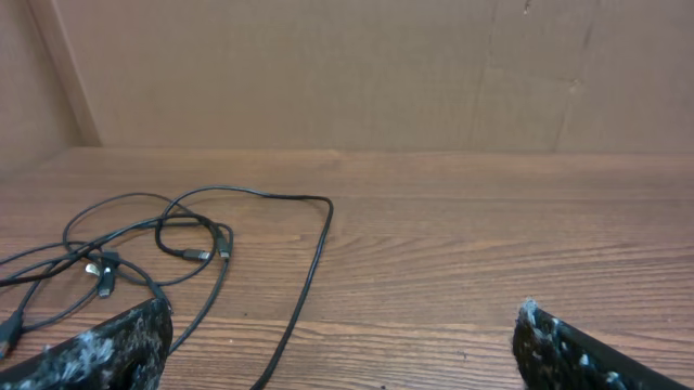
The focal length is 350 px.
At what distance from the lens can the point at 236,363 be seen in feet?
0.88

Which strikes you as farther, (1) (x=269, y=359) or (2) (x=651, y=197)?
(2) (x=651, y=197)

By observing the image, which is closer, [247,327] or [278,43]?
[247,327]

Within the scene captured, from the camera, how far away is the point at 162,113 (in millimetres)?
609

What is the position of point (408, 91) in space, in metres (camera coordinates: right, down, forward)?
(0.097, -0.170, 0.570)

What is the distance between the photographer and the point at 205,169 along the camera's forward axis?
55.9 cm

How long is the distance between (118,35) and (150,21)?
6.1cm

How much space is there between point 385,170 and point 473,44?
0.23m

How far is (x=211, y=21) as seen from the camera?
53.1 cm

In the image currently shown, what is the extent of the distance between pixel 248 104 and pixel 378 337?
45.1 cm

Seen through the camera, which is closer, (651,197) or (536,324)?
(536,324)

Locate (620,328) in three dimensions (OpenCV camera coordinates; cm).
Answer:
(22.8, 11.1, 29.1)

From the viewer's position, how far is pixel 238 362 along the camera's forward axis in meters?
0.27

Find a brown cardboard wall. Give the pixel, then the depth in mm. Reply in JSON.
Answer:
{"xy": [358, 65], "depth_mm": 553}

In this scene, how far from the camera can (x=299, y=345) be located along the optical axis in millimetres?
282

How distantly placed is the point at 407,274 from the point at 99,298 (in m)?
0.29

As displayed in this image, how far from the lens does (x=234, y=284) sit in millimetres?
339

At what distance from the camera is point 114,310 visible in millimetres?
313
